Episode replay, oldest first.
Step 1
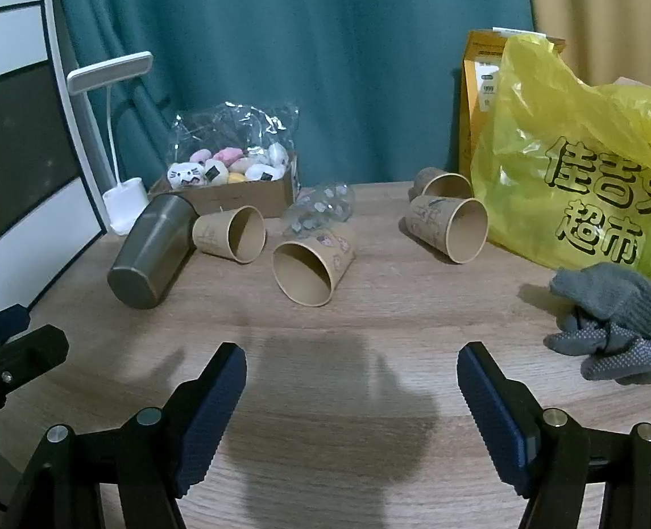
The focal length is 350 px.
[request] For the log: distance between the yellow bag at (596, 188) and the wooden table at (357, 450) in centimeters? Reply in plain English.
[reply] From the yellow bag at (596, 188) to the wooden table at (357, 450) it is 34.8 cm.
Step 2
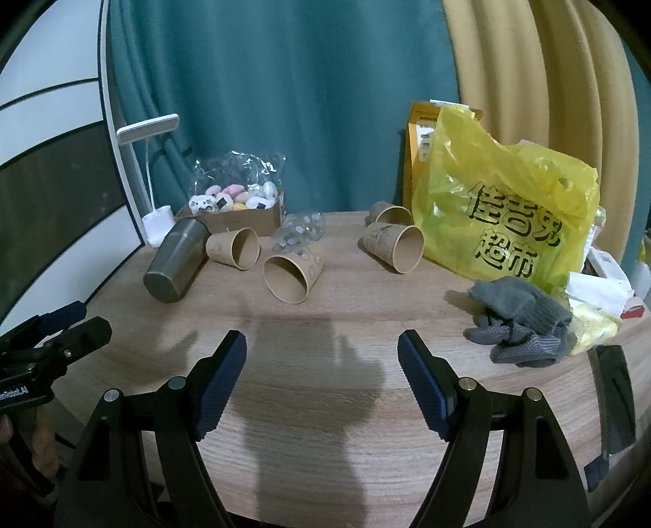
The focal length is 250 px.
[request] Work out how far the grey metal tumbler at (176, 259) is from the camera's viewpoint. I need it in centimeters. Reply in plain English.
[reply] Relative to the camera, the grey metal tumbler at (176, 259) sits at a depth of 35.7 cm.
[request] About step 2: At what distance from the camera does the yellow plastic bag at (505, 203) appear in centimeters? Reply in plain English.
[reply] The estimated depth of the yellow plastic bag at (505, 203) from the camera is 29.5 cm.
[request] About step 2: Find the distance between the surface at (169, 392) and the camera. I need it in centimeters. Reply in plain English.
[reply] The depth of the surface at (169, 392) is 6.3 cm.
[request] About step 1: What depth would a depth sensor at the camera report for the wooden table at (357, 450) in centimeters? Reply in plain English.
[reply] Judging by eye, the wooden table at (357, 450) is 22.5 cm from the camera.
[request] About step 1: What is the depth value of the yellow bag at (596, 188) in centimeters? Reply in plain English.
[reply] Looking through the camera, the yellow bag at (596, 188) is about 28.7 cm away.
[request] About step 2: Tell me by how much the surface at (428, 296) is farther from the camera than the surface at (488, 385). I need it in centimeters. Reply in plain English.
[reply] Relative to the camera, the surface at (428, 296) is deeper than the surface at (488, 385) by 12.5 cm.
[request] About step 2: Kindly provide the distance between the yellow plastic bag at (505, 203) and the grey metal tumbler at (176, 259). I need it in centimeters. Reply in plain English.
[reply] As the crow flies, the yellow plastic bag at (505, 203) to the grey metal tumbler at (176, 259) is 52.1 cm.
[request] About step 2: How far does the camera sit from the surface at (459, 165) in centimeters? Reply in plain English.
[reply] The range from the camera to the surface at (459, 165) is 31.1 cm.
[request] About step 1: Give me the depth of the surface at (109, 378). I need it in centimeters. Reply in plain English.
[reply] The z-distance from the camera to the surface at (109, 378) is 30.6 cm.
